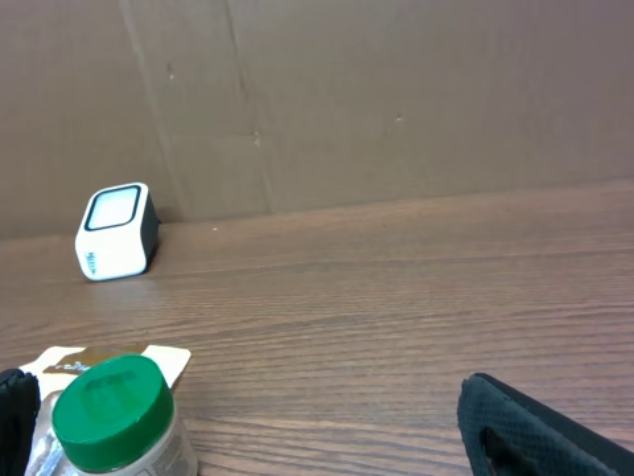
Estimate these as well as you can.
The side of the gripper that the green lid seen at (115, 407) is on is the left.
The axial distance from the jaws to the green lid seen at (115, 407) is 0.091 meters.
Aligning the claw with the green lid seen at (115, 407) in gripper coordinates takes 0.073 meters left and 0.101 meters down.
